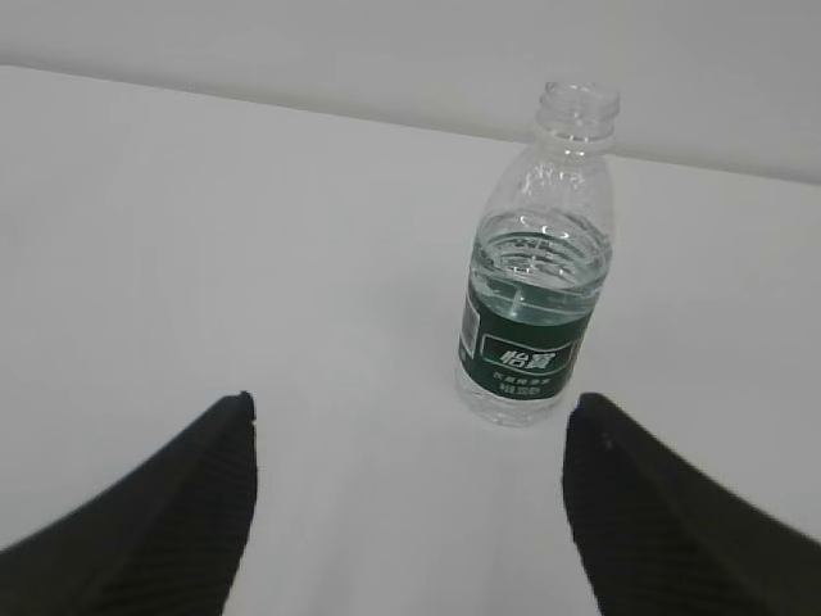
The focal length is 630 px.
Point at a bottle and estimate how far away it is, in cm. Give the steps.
Pixel: (536, 322)
Edges: (477, 231), (607, 275)
Span in the image = √((607 - 477)² + (275 - 231)²) = 137 px
Actual span ≈ 5.8 cm
Distance = focal length · actual span / span in the image = 630 · 5.8 / 137 = 26.7 cm
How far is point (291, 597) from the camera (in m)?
0.261
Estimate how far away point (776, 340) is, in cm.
38.7
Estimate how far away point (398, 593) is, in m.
0.264
